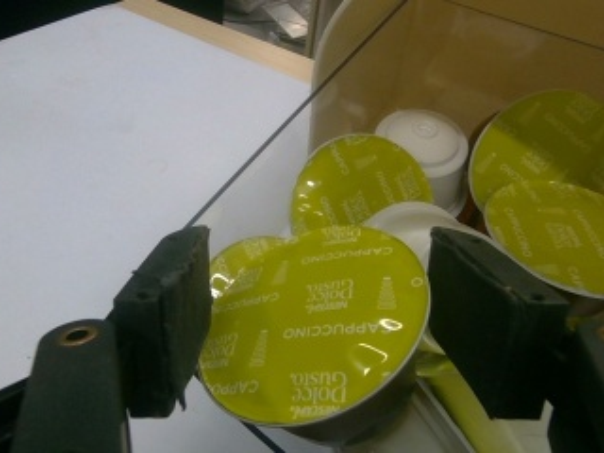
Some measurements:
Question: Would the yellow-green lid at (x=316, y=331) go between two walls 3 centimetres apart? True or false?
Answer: False

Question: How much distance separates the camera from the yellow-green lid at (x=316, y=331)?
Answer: That's 0.070 metres.

